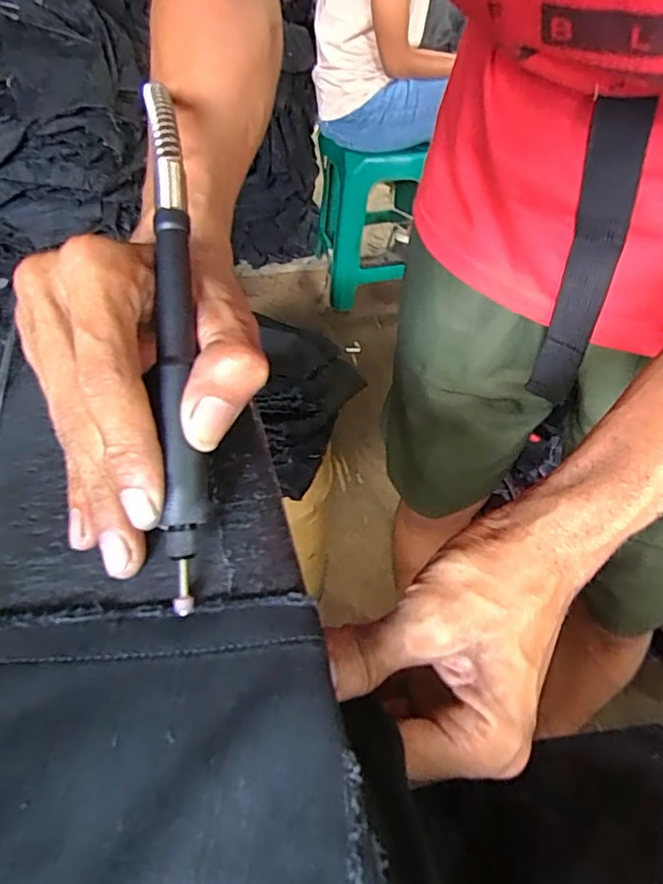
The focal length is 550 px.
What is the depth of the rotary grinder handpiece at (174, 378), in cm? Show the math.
Edge pixels: (167, 92), (187, 614)
Physical size: about 19.5 cm
Size in pixels = sqrt((187 - 167)^2 + (614 - 92)^2) = 522 px
Distance = focal length * physical size / size in pixels = 550 * 19.5 / 522 = 20.5 cm
